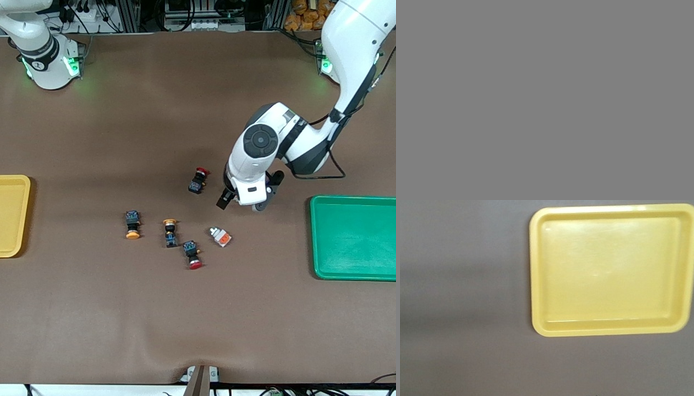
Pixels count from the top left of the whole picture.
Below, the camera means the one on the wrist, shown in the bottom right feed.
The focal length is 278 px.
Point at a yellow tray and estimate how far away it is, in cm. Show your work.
Location: (614, 268)
Edge pixels: (614, 206), (618, 334)
Span in the image = √((618 - 614)² + (334 - 206)²) = 128 px
True span ≈ 26.4 cm
Distance = focal length × true span / span in the image = 278 × 26.4 / 128 = 57.3 cm
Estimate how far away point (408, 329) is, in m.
0.61
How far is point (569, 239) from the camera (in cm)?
56.3
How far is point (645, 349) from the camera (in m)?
0.63
